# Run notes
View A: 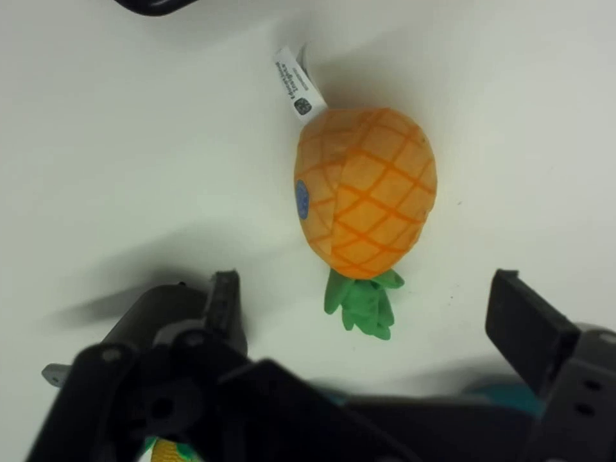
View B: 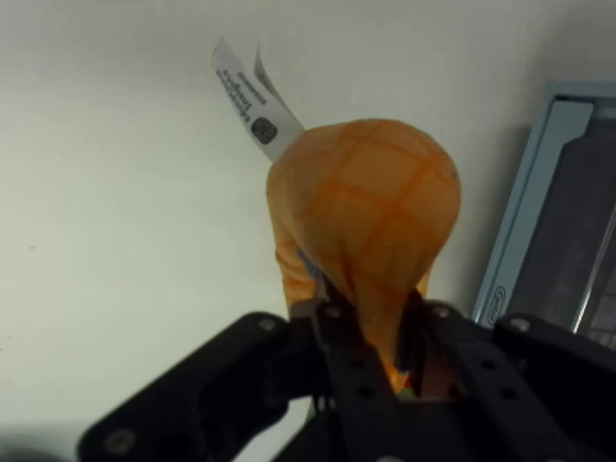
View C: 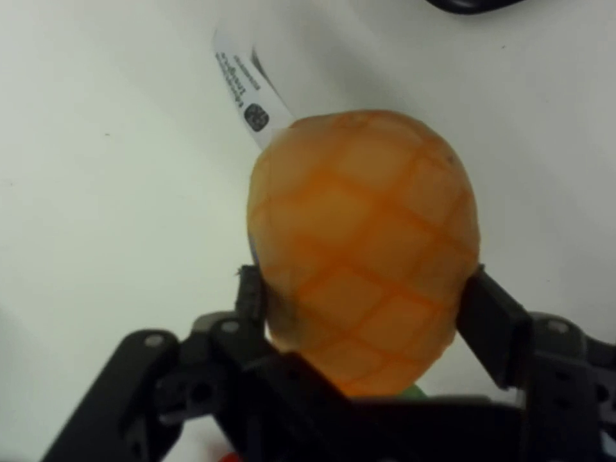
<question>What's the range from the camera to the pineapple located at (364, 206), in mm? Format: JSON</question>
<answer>{"answer_mm": 136}</answer>
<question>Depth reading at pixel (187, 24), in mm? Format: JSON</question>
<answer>{"answer_mm": 252}</answer>
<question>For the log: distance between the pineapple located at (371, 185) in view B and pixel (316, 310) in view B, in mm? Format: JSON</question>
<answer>{"answer_mm": 39}</answer>
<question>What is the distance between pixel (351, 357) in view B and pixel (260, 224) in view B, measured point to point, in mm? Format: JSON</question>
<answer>{"answer_mm": 213}</answer>
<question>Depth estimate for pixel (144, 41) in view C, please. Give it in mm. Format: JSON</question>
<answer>{"answer_mm": 252}</answer>
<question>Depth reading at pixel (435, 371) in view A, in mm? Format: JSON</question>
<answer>{"answer_mm": 402}</answer>
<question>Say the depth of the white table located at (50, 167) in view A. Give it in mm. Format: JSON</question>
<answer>{"answer_mm": 370}</answer>
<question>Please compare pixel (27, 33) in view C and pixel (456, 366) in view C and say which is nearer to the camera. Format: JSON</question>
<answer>{"answer": "pixel (27, 33) in view C"}</answer>
